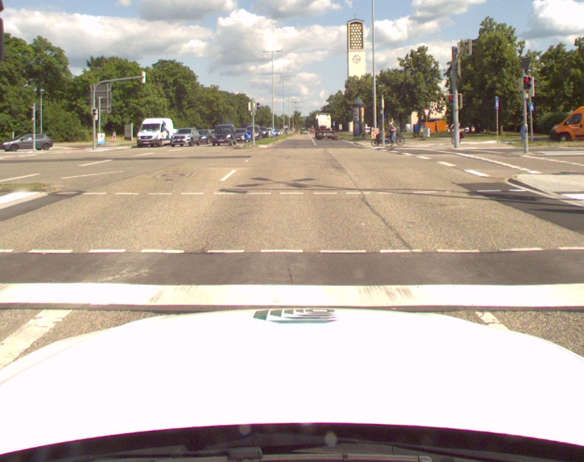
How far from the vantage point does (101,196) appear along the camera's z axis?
33.6ft

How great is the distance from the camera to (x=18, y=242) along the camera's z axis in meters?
6.43

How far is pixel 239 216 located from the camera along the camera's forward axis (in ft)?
26.9

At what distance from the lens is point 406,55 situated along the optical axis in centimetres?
5123

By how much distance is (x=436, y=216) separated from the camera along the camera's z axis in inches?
315

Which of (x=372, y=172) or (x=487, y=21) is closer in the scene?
(x=372, y=172)

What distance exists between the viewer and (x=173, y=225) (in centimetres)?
736

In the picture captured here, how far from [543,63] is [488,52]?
763 inches

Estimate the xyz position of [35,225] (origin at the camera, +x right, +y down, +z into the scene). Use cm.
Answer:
(-382, -10, 752)

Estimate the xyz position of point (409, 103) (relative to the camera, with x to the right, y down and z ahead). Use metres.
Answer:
(12.66, -13.34, 52.12)

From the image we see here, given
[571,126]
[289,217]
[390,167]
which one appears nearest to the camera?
[289,217]

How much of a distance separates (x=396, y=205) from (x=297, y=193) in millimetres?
2271

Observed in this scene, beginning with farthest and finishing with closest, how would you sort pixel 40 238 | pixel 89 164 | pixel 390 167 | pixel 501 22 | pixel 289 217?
pixel 501 22 → pixel 89 164 → pixel 390 167 → pixel 289 217 → pixel 40 238

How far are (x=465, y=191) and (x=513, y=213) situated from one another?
7.78 ft

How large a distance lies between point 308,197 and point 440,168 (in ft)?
21.4

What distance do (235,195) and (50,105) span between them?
52.1 m

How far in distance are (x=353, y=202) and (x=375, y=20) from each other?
3405cm

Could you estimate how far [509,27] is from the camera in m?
52.6

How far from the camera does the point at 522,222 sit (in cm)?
746

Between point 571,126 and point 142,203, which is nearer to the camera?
point 142,203

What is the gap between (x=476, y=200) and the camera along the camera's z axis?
370 inches

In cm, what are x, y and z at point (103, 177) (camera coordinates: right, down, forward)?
(-527, -146, 1387)
